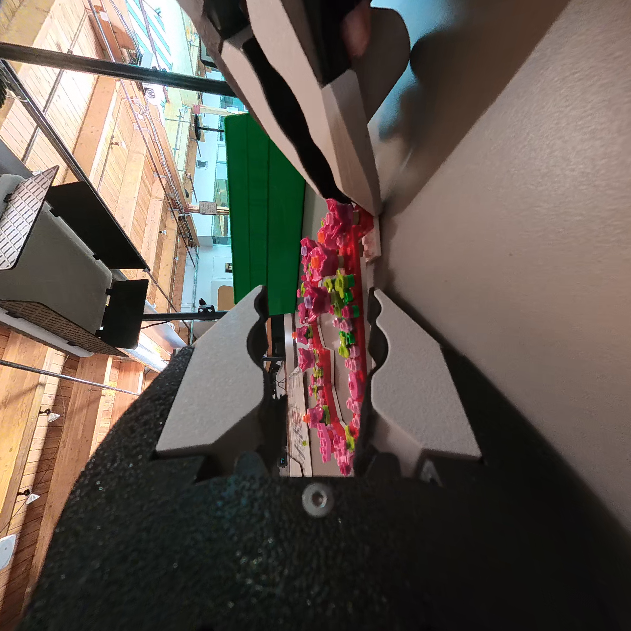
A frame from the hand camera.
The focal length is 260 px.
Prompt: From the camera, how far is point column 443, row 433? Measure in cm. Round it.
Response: Approx. 7 cm.

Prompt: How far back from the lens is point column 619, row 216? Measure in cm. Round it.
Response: Approx. 5 cm.

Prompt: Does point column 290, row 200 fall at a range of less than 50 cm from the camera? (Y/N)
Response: Y.

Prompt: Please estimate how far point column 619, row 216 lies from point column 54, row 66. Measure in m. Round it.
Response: Approx. 1.70 m.

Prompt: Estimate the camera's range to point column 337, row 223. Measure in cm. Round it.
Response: Approx. 15 cm.

